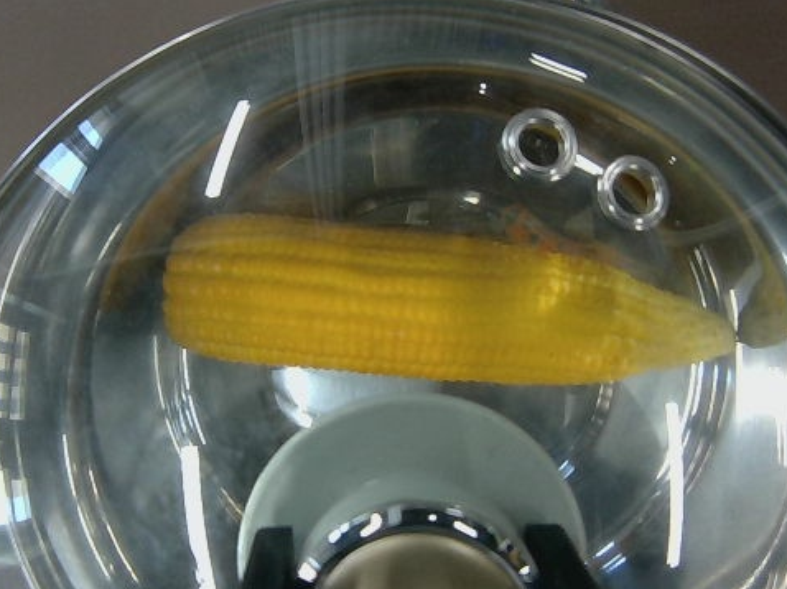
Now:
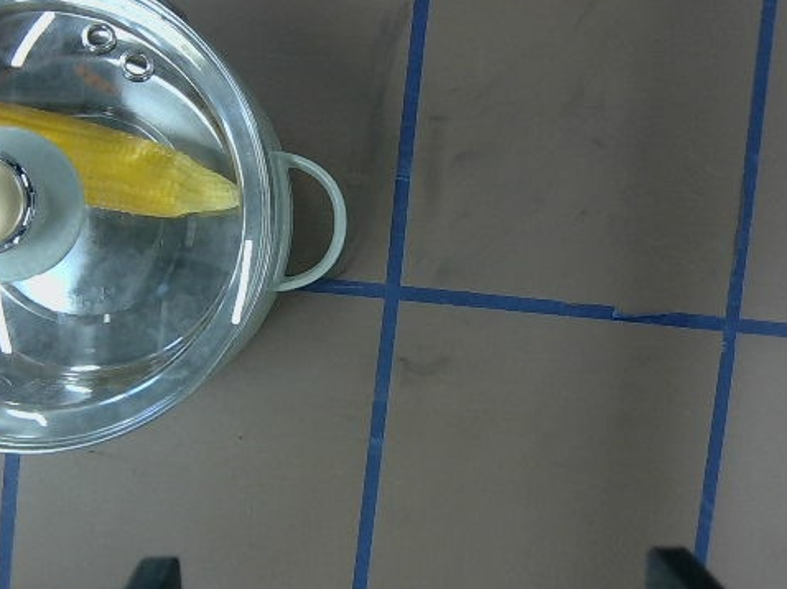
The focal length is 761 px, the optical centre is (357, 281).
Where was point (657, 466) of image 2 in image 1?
out of view
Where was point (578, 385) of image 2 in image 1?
out of view
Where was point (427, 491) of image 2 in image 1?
out of view
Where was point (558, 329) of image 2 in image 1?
out of view
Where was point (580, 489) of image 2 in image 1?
out of view
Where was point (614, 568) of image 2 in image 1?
out of view
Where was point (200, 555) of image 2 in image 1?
out of view
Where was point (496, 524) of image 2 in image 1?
out of view
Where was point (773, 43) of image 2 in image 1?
out of view
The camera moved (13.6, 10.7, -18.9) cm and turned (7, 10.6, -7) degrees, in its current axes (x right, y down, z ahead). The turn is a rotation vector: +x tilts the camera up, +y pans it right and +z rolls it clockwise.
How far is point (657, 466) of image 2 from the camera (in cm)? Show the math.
In image 1: out of view, so can't triangulate
Depth by eye: about 53.7 cm
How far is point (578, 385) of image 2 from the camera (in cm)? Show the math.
In image 1: out of view, so can't triangulate
Depth by eye: about 53.1 cm
